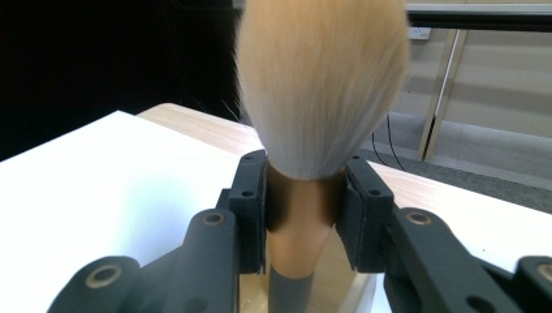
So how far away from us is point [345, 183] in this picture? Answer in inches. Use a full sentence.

The camera sees point [345, 183] at a depth of 3.5 in.

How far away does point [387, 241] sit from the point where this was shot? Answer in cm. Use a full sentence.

The camera is separated from point [387, 241] by 7.3 cm.

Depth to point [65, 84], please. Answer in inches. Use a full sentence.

The camera is separated from point [65, 84] by 45.7 in.

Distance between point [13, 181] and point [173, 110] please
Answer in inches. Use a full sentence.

Between point [13, 181] and point [173, 110], the distance is 11.0 in.

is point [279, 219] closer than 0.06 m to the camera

no

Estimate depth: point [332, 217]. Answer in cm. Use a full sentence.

The range from the camera to point [332, 217] is 9.4 cm.

